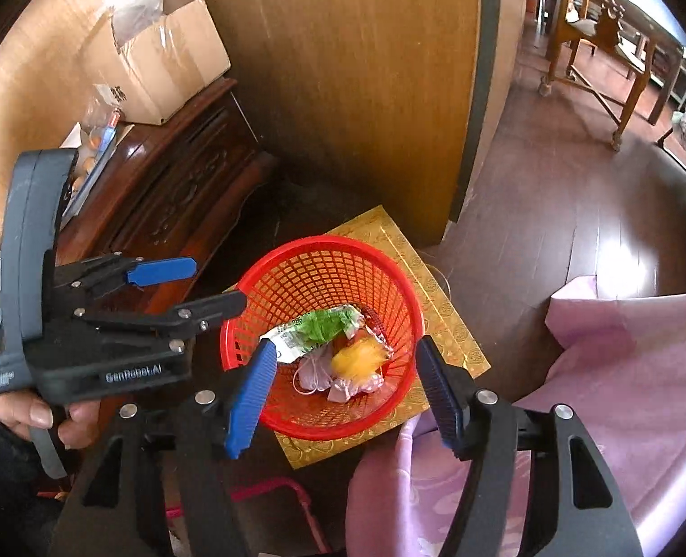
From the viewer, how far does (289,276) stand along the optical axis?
35.4cm

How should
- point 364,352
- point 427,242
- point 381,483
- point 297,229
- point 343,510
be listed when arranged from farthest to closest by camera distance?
point 297,229, point 427,242, point 343,510, point 364,352, point 381,483

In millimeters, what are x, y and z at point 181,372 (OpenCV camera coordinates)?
(-74, 44, 107)

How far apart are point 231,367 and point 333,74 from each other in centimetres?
44.4

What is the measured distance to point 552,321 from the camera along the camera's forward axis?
1.612 ft

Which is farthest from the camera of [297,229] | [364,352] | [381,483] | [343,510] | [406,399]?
[297,229]

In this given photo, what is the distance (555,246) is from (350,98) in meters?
0.635

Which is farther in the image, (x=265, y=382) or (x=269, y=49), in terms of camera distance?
(x=269, y=49)

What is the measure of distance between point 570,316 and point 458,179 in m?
0.379

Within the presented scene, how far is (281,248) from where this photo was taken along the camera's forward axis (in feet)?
1.045

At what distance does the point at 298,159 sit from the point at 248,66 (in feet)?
0.921

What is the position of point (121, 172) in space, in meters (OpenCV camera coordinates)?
(-0.387, -0.182, 0.340)

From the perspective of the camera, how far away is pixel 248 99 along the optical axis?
509 mm

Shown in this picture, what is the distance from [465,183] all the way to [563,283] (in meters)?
0.410

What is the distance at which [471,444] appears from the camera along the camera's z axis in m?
0.060

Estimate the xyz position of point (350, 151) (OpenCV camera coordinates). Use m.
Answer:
(0.014, -0.261, 0.526)

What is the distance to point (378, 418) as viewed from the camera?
0.740 ft

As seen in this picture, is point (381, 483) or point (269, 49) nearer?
point (381, 483)

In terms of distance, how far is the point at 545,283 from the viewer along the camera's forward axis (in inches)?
22.00

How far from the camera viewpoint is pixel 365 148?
497 mm

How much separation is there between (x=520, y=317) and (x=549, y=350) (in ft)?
0.371

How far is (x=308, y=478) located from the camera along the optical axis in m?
0.509

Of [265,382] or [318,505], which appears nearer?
[265,382]
